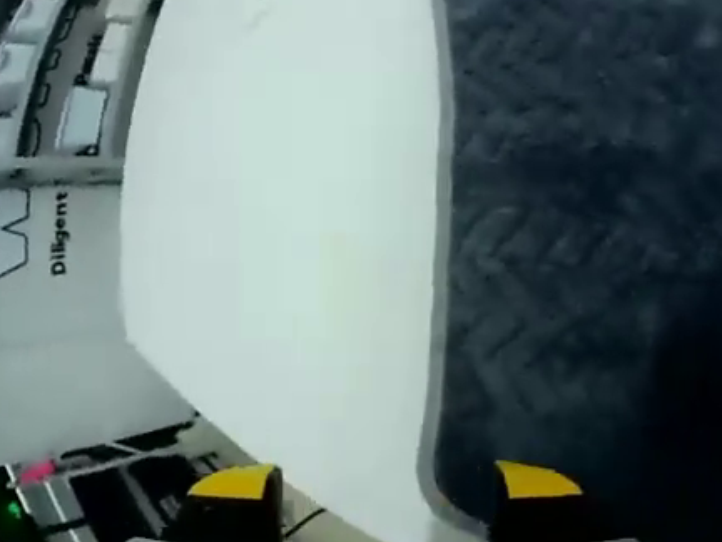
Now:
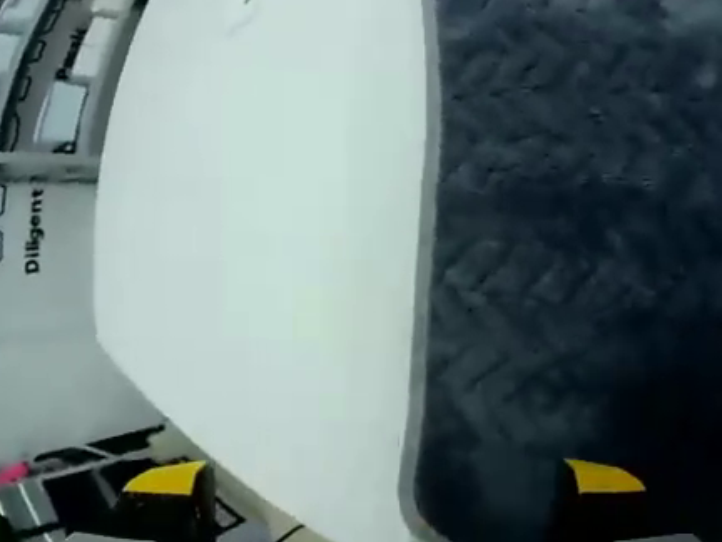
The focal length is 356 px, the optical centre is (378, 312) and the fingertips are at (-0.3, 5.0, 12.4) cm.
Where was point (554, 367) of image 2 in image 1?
[570, 331]
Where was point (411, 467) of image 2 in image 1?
[431, 441]
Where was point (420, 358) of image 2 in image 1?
[440, 329]
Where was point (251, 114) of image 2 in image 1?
[270, 104]
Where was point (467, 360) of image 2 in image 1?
[486, 328]
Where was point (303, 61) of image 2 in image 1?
[317, 49]
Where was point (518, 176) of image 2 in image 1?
[528, 145]
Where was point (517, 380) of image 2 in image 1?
[534, 349]
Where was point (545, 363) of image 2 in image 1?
[562, 328]
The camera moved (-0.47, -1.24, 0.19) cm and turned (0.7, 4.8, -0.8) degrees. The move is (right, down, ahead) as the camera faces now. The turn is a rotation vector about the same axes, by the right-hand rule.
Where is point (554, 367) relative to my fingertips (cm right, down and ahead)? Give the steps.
Same point in image 1: (570, 331)
Lens distortion: too large to triangulate
Depth by eye ≈ 13.6 cm
Right of the camera ≈ 7.4 cm
Down from the camera ≈ 2.3 cm
From the fingertips = (right, down, depth) - fingertips = (7.4, 2.3, 13.6) - (-0.3, 5.0, 12.4) = (7.7, -2.7, 1.2) cm
Between the fingers? no
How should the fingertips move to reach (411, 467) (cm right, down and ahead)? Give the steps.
Same point in image 1: (431, 441)
Lens distortion: too large to triangulate
Depth by eye ≈ 18.9 cm
Right of the camera ≈ 1.9 cm
Down from the camera ≈ 8.9 cm
From the fingertips = (right, down, depth) - fingertips = (1.9, 8.9, 18.9) - (-0.3, 5.0, 12.4) = (2.2, 3.9, 6.5) cm
Between the fingers? no
